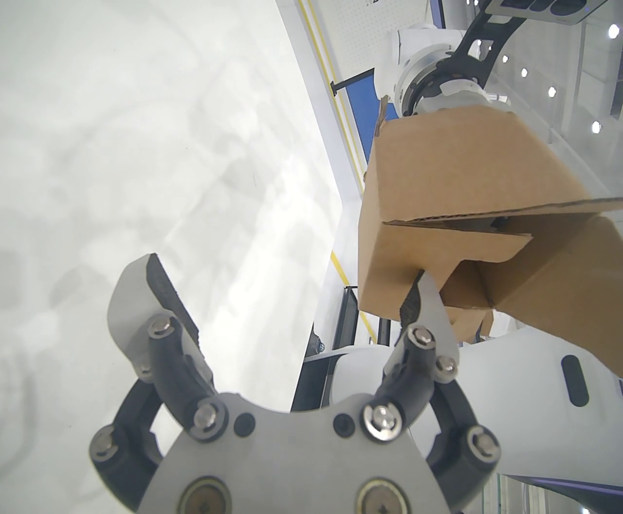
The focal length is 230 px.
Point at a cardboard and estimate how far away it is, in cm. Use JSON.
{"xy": [507, 232], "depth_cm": 9.3}
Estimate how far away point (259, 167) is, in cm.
35.8
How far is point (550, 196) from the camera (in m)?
0.079
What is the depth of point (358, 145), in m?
3.140
